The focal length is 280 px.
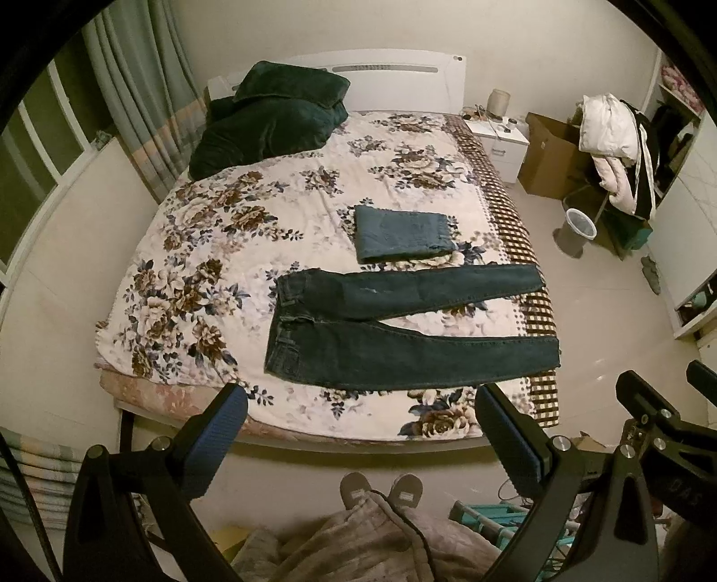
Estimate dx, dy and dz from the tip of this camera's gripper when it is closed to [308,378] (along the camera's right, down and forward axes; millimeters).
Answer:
(-137, 167, 576)

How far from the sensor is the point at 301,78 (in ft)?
3.851

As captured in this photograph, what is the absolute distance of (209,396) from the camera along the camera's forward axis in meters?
0.672

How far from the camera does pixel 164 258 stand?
918 mm

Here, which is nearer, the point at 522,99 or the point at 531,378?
the point at 531,378

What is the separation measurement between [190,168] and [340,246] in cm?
106.8

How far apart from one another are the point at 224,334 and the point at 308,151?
3.205ft

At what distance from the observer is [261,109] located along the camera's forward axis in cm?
111.9

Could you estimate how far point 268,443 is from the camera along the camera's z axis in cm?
71.4

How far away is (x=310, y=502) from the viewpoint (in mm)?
887

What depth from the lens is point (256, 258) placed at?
2.912 ft

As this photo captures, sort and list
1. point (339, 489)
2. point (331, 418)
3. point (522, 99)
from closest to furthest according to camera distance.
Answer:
1. point (331, 418)
2. point (339, 489)
3. point (522, 99)

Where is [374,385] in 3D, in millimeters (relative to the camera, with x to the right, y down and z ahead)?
(39, 216, 696)

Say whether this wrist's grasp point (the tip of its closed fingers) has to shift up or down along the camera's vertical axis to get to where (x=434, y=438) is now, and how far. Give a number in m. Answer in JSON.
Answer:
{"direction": "down", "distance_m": 0.314}

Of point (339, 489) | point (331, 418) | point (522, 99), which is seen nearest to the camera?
point (331, 418)

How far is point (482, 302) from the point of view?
760 mm

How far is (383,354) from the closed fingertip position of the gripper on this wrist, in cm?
60.1

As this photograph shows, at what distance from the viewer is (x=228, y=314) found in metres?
0.787

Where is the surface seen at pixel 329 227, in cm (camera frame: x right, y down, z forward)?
(-10.6, -26.7, 93.1)

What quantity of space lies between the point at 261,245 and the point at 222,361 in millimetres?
426

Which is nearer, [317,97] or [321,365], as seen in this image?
[321,365]

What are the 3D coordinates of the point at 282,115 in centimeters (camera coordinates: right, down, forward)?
(-39.1, -96.0, 112.1)

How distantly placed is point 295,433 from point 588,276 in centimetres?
190.0

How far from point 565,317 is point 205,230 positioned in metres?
1.865

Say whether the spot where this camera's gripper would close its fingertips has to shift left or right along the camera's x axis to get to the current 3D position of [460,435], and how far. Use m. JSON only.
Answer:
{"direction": "right", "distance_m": 0.264}

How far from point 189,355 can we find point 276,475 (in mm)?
625
